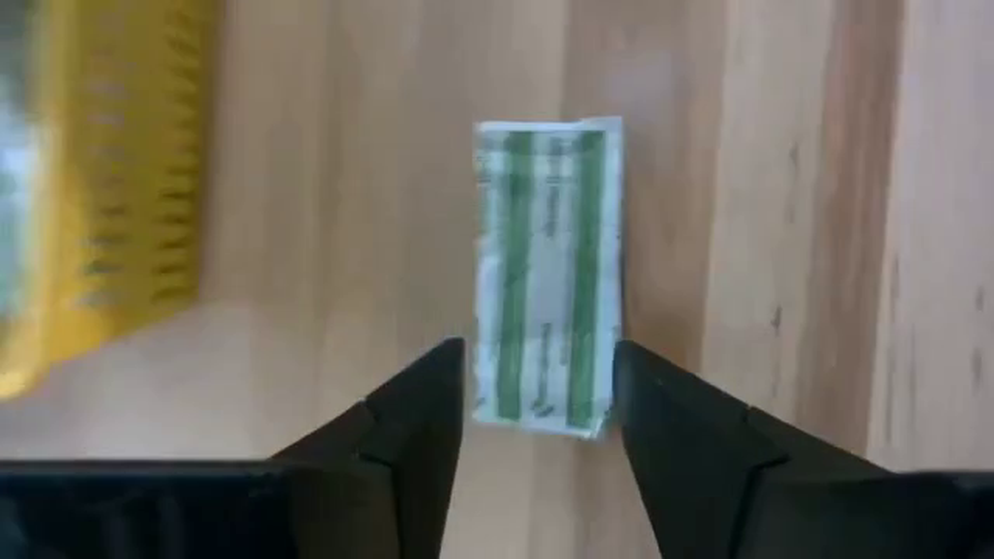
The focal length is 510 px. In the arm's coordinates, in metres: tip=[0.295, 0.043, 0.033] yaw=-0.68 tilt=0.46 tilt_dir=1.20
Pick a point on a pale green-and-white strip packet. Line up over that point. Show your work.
Pale green-and-white strip packet: pixel (547, 280)
Where the gripper would land: (554, 361)
Gap right in the image ≈ -0.002 m
Gap up in the image ≈ 0.023 m
Image right, in the arm's axes = (cos(yaw), sin(yaw)) = (cos(-0.68), sin(-0.68)) = (0.778, -0.629)
Image up, in the arm's axes = (-sin(yaw), cos(yaw)) = (0.629, 0.778)
Move = gap right × image right + gap up × image up = -0.002 × (0.778, -0.629) + 0.023 × (0.629, 0.778) = (0.013, 0.019) m
Goal = tip + move = (0.295, 0.043) + (0.013, 0.019) = (0.308, 0.062) m
Distance to move = √(0.013² + 0.019²) = 0.023 m
Already lined up (within 0.02 m)? 0.023 ≥ 0.02, so no
